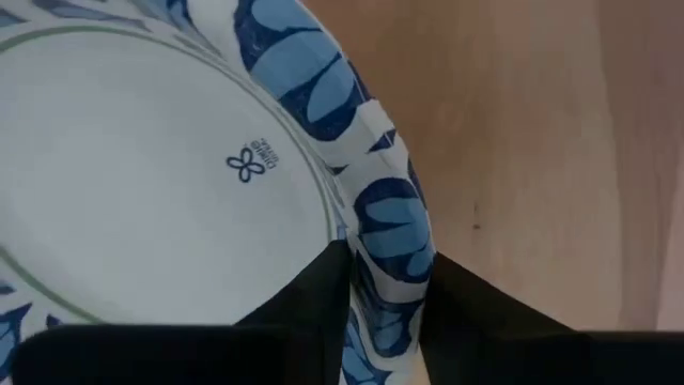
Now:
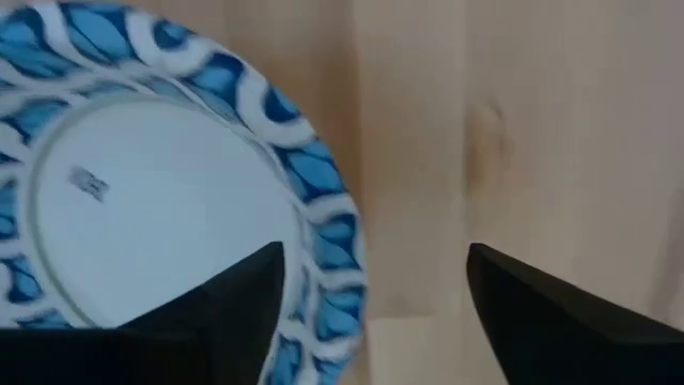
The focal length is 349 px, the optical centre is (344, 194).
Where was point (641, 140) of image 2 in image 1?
[133, 176]
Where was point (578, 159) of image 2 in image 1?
[93, 205]
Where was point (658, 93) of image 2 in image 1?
[109, 128]
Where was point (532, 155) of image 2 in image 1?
[51, 209]
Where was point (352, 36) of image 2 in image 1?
out of view
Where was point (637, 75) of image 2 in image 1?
[75, 114]
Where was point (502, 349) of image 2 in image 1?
on the gripper
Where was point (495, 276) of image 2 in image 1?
on the gripper
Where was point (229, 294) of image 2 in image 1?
on the gripper
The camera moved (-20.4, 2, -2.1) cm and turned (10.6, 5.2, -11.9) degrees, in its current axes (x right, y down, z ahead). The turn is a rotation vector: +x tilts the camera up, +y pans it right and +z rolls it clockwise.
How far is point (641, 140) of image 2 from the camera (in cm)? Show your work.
In image 1: (133, 176)
Lens distortion: small
Corrected for the turn = (133, 176) rotated by (-10.6, -5.2, 11.9) degrees = (90, 192)
Parallax in x = 90 - 641 = -551 px
Pixels from centre = 90 - 344 = -254 px
Depth = (focal length × move right - pixels from centre × move ahead) / parallax = (349 × (-20.4) - (-254) × (-2.1)) / (-551) = (-7119.6 - 533.4) / (-551) = -7653 / (-551) = 13.9 cm
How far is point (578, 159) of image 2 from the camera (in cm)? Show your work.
In image 1: (93, 205)
Lens distortion: small
Corrected for the turn = (93, 205) rotated by (-10.6, -5.2, 11.9) degrees = (35, 213)
Parallax in x = 35 - 578 = -543 px
Pixels from centre = 35 - 344 = -309 px
Depth = (focal length × move right - pixels from centre × move ahead) / parallax = (349 × (-20.4) - (-309) × (-2.1)) / (-543) = (-7119.6 - 648.9) / (-543) = -7768.5 / (-543) = 14.3 cm
